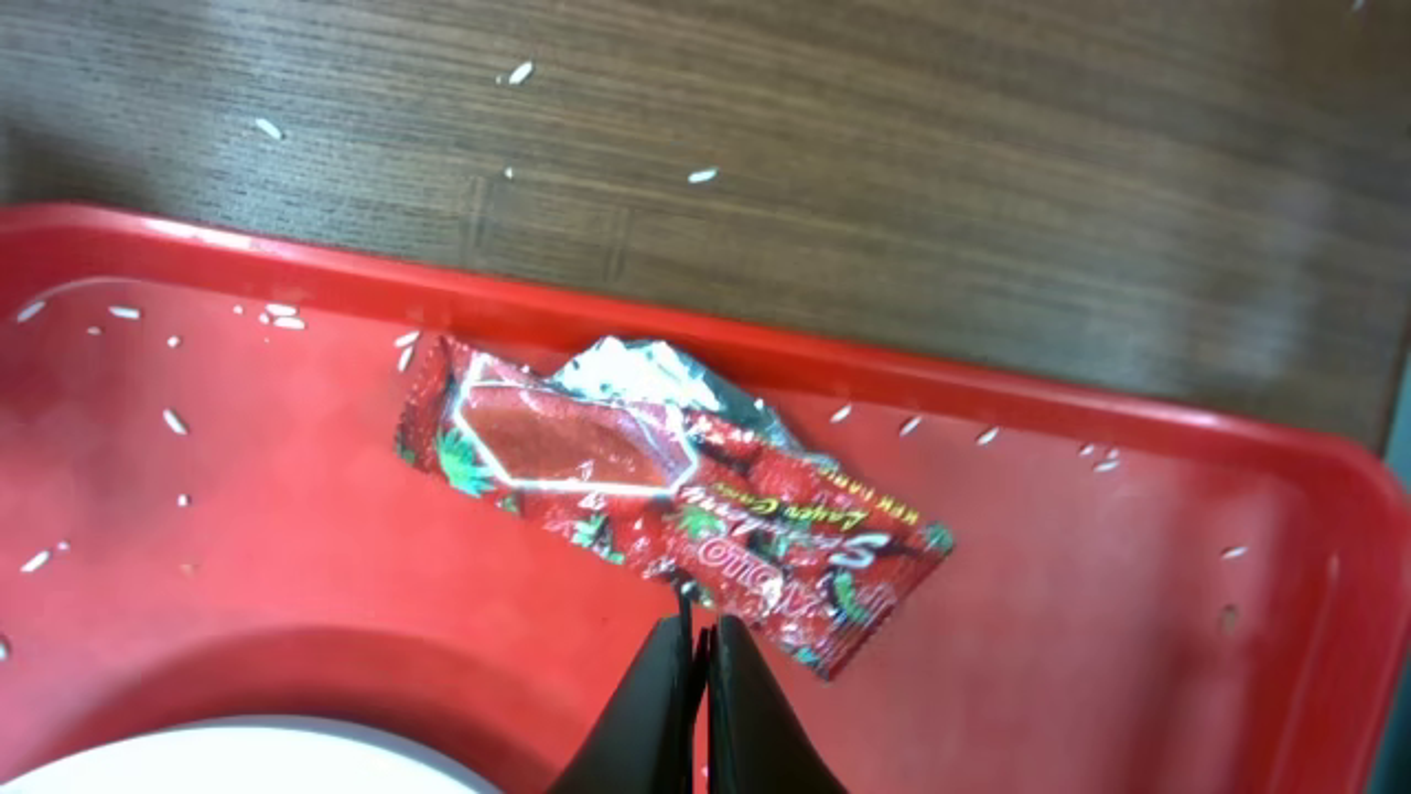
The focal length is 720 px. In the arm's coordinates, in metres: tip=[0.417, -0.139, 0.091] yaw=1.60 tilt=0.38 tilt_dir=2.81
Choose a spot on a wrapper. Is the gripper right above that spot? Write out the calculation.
Wrapper: pixel (640, 459)
Going straight down, the gripper lands at: (657, 501)
Error right in the picture ≈ -0.005 m
Error up in the picture ≈ 0.010 m
Picture right, in the arm's axes = (cos(yaw), sin(yaw)) = (cos(1.60), sin(1.60)) = (-0.029, 1.000)
Picture up, in the arm's axes = (-sin(yaw), cos(yaw)) = (-1.000, -0.029)
Move = error right × picture right + error up × picture up = -0.005 × (-0.029, 1.000) + 0.010 × (-1.000, -0.029) = (-0.010, -0.005) m
New position = tip + move = (0.417, -0.139) + (-0.010, -0.005) = (0.407, -0.144) m
Length of the move = √((-0.010)² + (-0.005)²) = 0.011 m
Lined up (within 0.02 m)? 0.011 < 0.02, so yes
